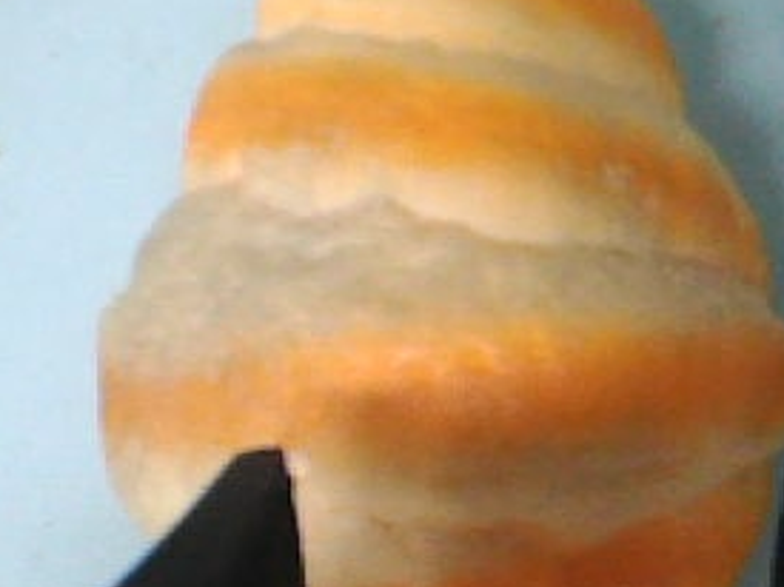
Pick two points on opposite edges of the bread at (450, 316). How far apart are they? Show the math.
Real size ≈ 8.0 cm
Edge pixels: (112, 468), (736, 189)
Size in pixels = √((736 − 112)² + (468 − 189)²) = 684 px
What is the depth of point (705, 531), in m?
0.154
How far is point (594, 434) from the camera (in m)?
0.143
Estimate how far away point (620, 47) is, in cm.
17.3
